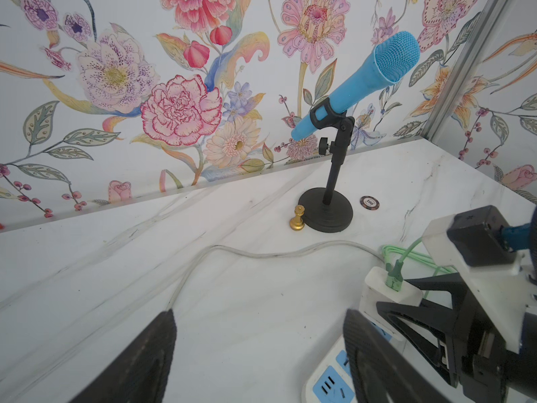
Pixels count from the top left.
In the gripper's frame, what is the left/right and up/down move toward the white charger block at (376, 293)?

Right 12.9 cm; down 11.5 cm.

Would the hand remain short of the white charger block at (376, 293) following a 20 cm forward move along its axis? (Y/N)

N.

